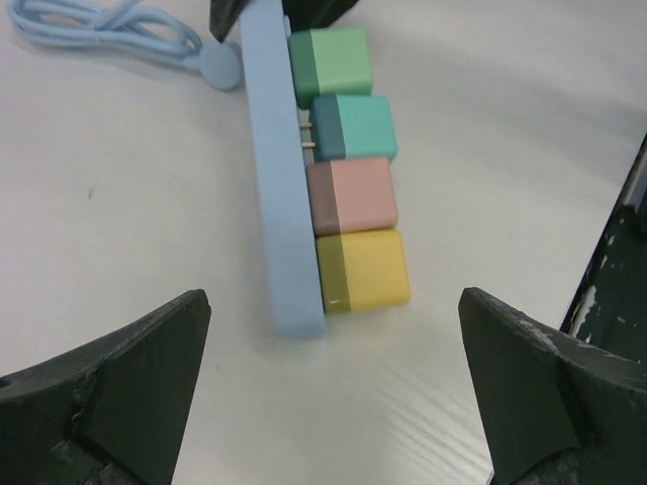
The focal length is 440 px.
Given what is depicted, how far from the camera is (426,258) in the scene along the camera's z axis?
0.281 metres

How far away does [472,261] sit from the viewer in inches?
10.99

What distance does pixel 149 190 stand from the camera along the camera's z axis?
310 mm

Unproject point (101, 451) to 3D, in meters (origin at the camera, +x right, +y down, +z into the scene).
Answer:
(-0.040, 0.037, 0.079)

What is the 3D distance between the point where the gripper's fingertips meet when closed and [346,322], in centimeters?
11.3

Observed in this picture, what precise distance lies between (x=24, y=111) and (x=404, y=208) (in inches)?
12.07

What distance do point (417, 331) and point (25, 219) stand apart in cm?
26.7

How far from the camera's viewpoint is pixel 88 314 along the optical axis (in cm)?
26.3

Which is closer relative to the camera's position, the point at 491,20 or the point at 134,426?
the point at 134,426

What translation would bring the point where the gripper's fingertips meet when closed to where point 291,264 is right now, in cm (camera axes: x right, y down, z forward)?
(-2.0, -0.8, 7.3)

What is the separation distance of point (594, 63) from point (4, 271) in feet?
1.601

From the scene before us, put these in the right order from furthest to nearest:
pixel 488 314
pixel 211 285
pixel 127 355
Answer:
pixel 211 285
pixel 488 314
pixel 127 355

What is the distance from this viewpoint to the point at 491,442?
112 mm

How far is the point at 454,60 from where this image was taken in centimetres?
38.2

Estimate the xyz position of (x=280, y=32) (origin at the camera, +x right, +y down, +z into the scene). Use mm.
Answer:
(-25, -121, 253)

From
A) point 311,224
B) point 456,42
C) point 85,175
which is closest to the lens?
point 311,224

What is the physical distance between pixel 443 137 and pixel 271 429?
239 millimetres

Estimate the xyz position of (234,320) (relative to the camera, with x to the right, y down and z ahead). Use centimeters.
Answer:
(-5.3, 4.6, 26.0)

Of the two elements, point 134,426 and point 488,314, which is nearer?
point 134,426

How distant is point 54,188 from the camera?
31.1 centimetres

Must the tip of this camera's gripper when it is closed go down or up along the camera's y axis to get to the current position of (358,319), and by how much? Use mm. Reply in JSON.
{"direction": "down", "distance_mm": 27}

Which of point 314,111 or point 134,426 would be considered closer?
point 134,426

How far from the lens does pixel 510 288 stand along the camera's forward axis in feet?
0.881

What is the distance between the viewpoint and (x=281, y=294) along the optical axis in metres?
0.219

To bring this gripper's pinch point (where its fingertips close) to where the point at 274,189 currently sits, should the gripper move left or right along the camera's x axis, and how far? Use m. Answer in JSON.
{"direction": "left", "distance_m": 0.030}

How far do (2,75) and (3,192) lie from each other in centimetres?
13.1

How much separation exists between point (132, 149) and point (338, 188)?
184 millimetres
